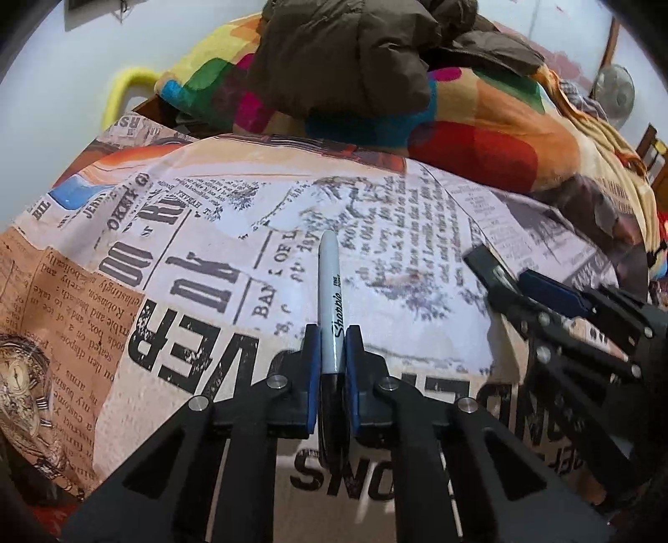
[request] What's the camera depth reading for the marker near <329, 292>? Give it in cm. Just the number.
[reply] 13.6
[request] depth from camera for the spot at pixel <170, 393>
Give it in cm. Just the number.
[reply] 10.5
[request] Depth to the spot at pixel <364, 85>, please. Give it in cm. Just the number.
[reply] 18.1
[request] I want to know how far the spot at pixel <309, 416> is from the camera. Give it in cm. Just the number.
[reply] 6.7
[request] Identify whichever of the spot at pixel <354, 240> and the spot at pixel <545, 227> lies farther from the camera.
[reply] spot at pixel <545, 227>
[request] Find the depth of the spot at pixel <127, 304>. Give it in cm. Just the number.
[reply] 12.9
